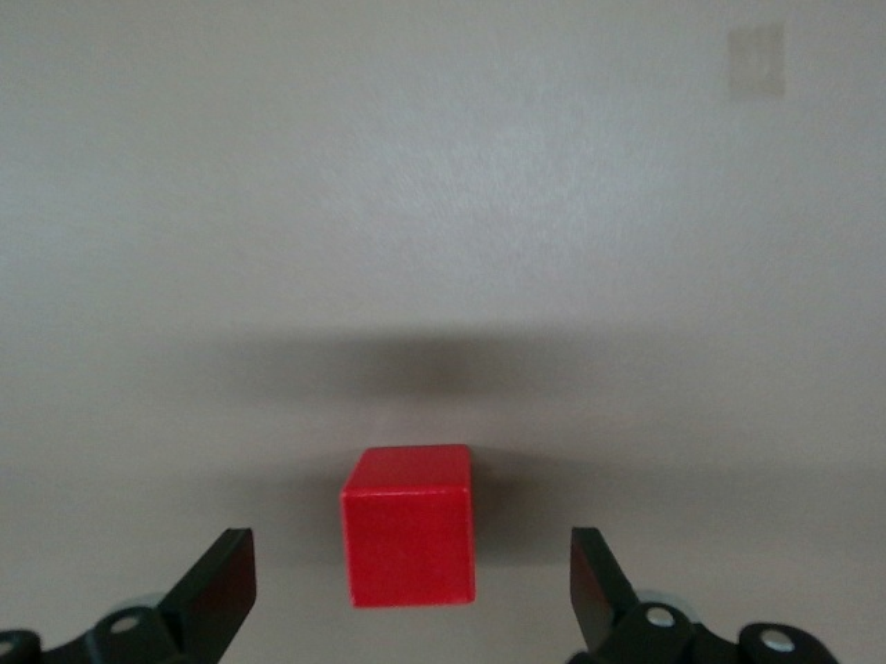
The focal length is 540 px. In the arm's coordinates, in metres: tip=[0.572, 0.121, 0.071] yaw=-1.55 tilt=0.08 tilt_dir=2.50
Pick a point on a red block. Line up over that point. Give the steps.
Red block: at (407, 515)
Going straight down, the gripper lands at: (423, 493)
Gap right in the picture ≈ -0.006 m
Gap up in the picture ≈ -0.008 m
Picture right, in the arm's axes = (cos(yaw), sin(yaw)) = (cos(-1.55), sin(-1.55)) = (0.021, -1.000)
Picture up, in the arm's axes = (-sin(yaw), cos(yaw)) = (1.000, 0.021)
Move = gap right × picture right + gap up × picture up = -0.006 × (0.021, -1.000) + (-0.008) × (1.000, 0.021) = (-0.008, 0.006) m
Target = tip + move = (0.572, 0.121) + (-0.008, 0.006) = (0.564, 0.127) m
Distance to move = √((-0.008)² + 0.006²) = 0.010 m
Lined up before moving (within 0.02 m)? 0.010 < 0.02, so yes
